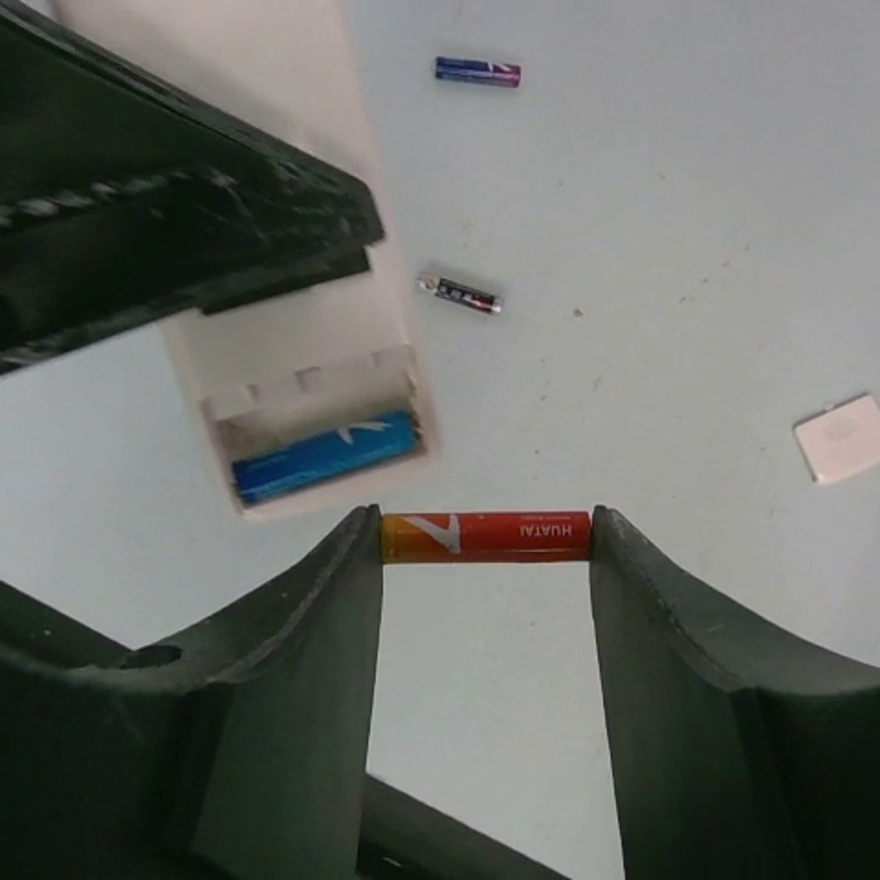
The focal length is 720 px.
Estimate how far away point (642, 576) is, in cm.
10.4
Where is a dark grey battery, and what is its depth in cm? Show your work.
Position in the image: (457, 294)
Edges: (418, 280), (501, 308)
Size in the image = sqrt((501 - 418)^2 + (308 - 280)^2) = 88 px
Real size ≈ 4.3 cm
Distance = focal length * real size / size in the image = 720 * 4.3 / 88 = 35.2 cm
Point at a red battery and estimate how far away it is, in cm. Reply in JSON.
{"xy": [486, 536], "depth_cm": 14.0}
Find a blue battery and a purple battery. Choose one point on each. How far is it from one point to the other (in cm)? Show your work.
Blue battery: at (325, 455), depth ≈ 17.0 cm
Purple battery: at (479, 72), depth ≈ 35.5 cm
Offset across the image ≈ 19.1 cm
Depth offset = 35.5 - 17.0 = 18.5 cm
Distance = sqrt(offset across the image^2 + depth offset^2) = sqrt(19.1^2 + 18.5^2) = 26.6 cm
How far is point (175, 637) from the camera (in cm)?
8.6
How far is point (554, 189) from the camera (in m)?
0.364
